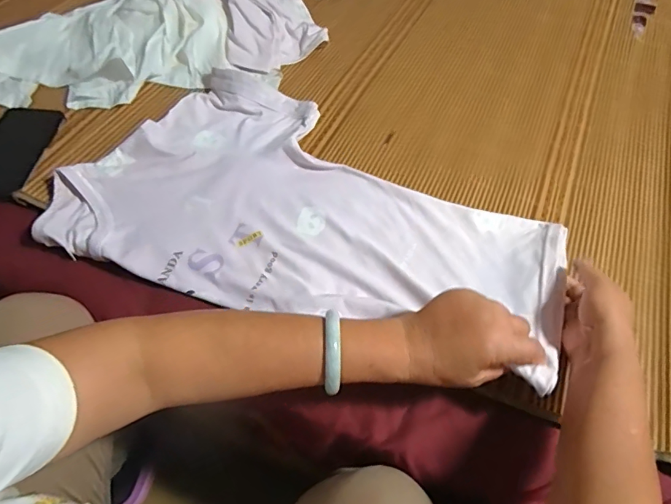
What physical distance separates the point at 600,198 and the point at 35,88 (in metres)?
0.85

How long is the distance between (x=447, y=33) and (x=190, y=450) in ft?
2.94

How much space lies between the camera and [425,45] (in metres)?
0.81

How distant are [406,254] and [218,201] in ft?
0.82

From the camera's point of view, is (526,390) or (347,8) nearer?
(526,390)

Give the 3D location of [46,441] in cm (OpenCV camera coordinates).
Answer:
(-17.4, 11.5, 28.4)

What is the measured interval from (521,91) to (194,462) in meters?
0.85

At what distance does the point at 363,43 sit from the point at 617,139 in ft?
1.51

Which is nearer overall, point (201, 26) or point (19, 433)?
point (19, 433)

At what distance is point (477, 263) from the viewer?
0.53m

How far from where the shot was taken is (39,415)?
0.921 ft

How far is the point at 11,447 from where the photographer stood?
0.27m

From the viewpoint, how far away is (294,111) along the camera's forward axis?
0.67m

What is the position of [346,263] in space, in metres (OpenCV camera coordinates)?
(0.014, 0.014, 0.528)

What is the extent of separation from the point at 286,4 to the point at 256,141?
1.020 ft

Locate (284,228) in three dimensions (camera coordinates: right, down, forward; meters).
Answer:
(-0.062, -0.029, 0.560)

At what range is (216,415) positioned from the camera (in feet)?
2.65

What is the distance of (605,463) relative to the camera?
30.3 cm

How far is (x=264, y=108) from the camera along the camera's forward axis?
669 millimetres

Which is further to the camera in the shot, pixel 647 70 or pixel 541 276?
pixel 647 70

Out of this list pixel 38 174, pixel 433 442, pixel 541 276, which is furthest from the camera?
pixel 38 174

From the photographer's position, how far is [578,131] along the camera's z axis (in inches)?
27.10

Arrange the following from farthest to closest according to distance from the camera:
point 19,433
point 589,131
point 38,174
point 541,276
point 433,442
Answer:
point 589,131 → point 38,174 → point 541,276 → point 433,442 → point 19,433
